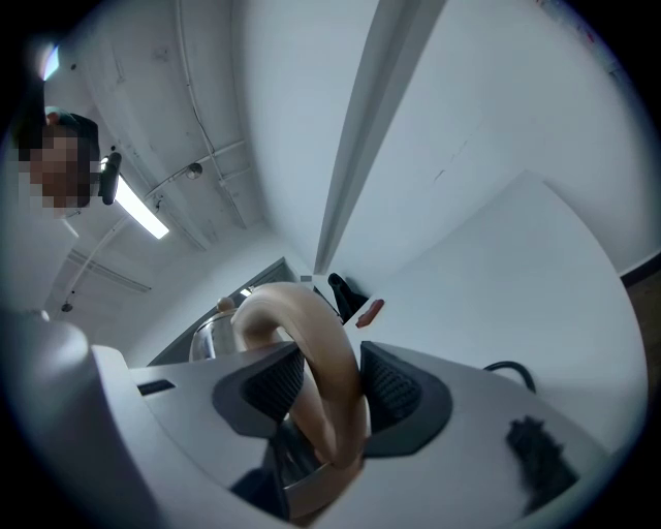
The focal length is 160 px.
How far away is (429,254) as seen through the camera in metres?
0.689

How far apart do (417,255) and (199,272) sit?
3441 millimetres

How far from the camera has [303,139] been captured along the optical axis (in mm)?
898

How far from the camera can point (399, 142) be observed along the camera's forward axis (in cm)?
63.3

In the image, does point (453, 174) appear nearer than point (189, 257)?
Yes

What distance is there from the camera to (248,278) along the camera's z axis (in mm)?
2593

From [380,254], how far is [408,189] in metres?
0.633

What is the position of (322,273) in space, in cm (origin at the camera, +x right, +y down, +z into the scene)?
(-16.7, 15.4, 268.9)

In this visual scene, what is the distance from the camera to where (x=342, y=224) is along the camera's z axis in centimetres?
147.4

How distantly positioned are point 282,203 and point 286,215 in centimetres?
18.8

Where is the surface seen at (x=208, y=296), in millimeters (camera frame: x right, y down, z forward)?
(-2214, 564, 2330)

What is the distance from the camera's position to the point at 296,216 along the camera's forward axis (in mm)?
1757

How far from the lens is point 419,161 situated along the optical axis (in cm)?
62.6

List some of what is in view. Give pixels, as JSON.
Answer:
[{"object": "pale curved handle", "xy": [333, 367]}]

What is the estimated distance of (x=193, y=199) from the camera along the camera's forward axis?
1823 mm

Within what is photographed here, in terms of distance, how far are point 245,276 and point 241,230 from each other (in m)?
1.018

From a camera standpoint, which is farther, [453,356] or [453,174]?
[453,174]

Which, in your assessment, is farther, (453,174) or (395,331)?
(453,174)
